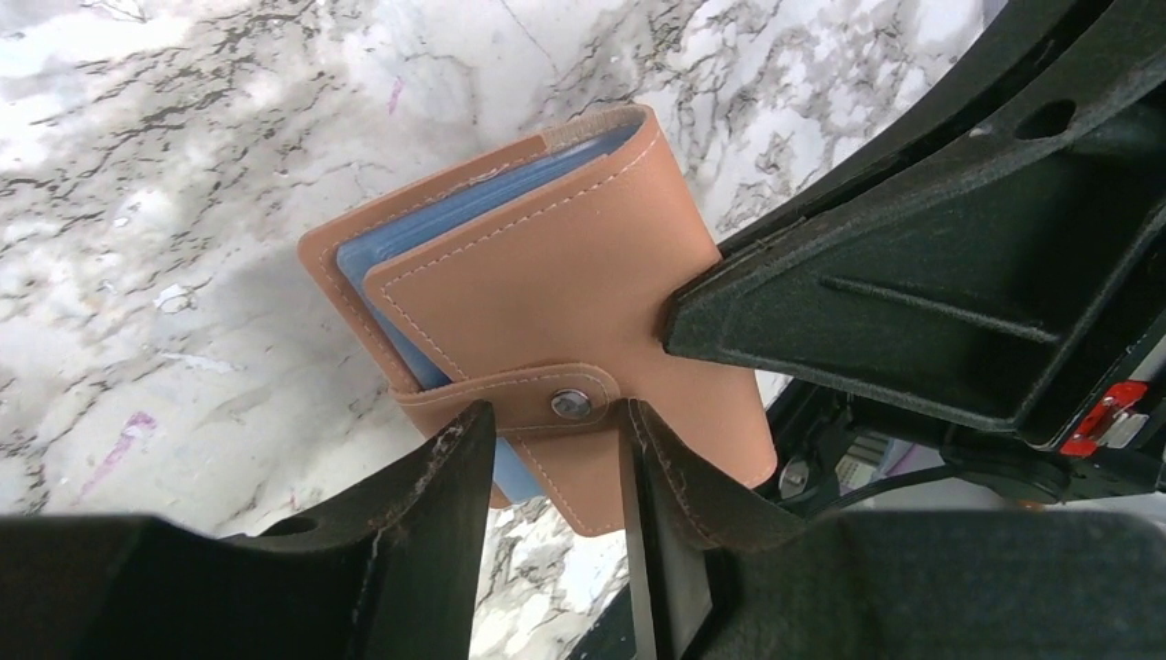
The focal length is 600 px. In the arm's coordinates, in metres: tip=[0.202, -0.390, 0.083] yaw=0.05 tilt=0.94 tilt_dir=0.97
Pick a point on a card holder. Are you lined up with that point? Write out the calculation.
Card holder: at (499, 275)
Going straight down, the gripper lands at: (559, 412)
Offset right in the image ≈ -0.022 m
Offset up in the image ≈ 0.035 m
Image right, in the arm's axes = (cos(yaw), sin(yaw)) = (cos(0.05), sin(0.05)) = (0.999, 0.050)
Image up, in the arm's axes = (-sin(yaw), cos(yaw)) = (-0.050, 0.999)
Move = offset right × image right + offset up × image up = -0.022 × (0.999, 0.050) + 0.035 × (-0.050, 0.999) = (-0.024, 0.034) m
Target = tip + move = (0.202, -0.390) + (-0.024, 0.034) = (0.178, -0.356) m
Length of the move = √((-0.024)² + 0.034²) = 0.042 m
Lined up (within 0.02 m)? 0.042 ≥ 0.02, so no
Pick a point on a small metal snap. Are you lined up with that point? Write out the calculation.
Small metal snap: at (568, 402)
Going straight down, the gripper lands at: (559, 412)
Offset right in the image ≈ -0.003 m
Offset up in the image ≈ 0.004 m
Image right, in the arm's axes = (cos(yaw), sin(yaw)) = (cos(0.05), sin(0.05)) = (0.999, 0.050)
Image up, in the arm's axes = (-sin(yaw), cos(yaw)) = (-0.050, 0.999)
Move = offset right × image right + offset up × image up = -0.003 × (0.999, 0.050) + 0.004 × (-0.050, 0.999) = (-0.003, 0.004) m
Target = tip + move = (0.202, -0.390) + (-0.003, 0.004) = (0.199, -0.386) m
Length of the move = √((-0.003)² + 0.004²) = 0.005 m
Lined up (within 0.02 m)? 0.005 < 0.02, so yes
